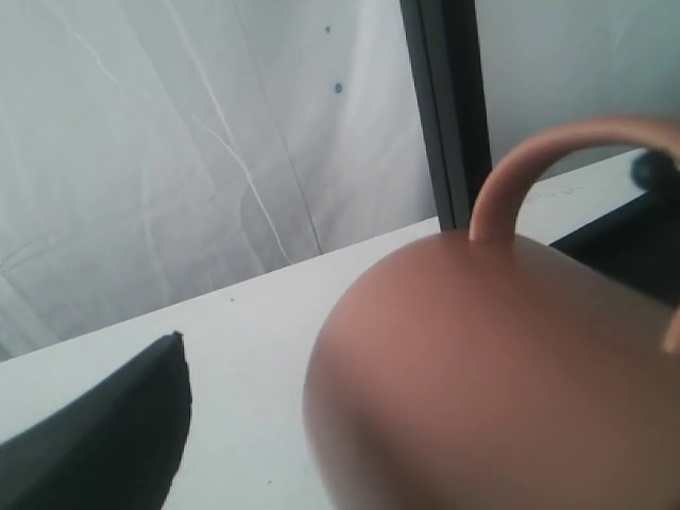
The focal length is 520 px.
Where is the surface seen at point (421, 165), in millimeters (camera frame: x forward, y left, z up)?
(659, -104, 84)

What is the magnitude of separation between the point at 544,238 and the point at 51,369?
0.52 meters

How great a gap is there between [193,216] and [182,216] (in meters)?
0.01

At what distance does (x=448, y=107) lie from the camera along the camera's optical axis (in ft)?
0.52

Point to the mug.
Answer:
(478,361)

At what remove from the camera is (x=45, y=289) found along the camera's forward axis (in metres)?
0.66

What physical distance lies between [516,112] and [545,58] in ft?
0.23

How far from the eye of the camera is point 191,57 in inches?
22.01

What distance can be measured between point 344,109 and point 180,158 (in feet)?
0.66

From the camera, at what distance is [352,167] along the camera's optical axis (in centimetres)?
65.0

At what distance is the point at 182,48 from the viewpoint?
0.55 meters

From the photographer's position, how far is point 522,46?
0.63m

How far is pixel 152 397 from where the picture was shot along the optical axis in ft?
0.31

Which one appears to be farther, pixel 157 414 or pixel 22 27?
pixel 22 27

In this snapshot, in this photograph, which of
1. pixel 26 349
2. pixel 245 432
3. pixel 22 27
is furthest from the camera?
pixel 26 349

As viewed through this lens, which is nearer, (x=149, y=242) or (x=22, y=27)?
(x=22, y=27)

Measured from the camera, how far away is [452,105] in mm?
157

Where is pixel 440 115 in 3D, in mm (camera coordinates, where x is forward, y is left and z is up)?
(164, -32, 36)

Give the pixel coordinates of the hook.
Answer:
(652, 168)
